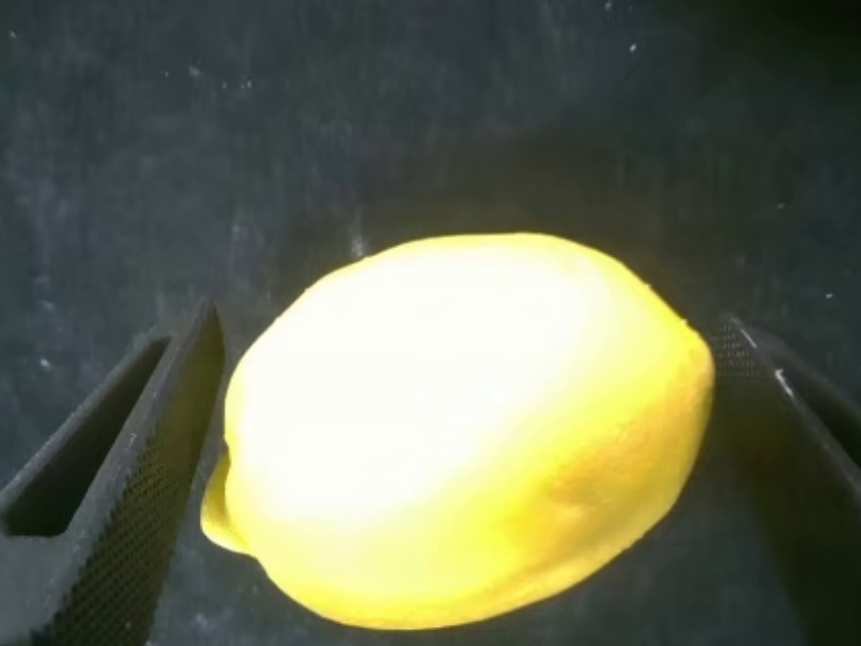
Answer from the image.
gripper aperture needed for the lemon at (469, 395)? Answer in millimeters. Approximately 73 millimeters.
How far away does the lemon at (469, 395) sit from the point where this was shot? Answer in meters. Depth: 0.094 meters.
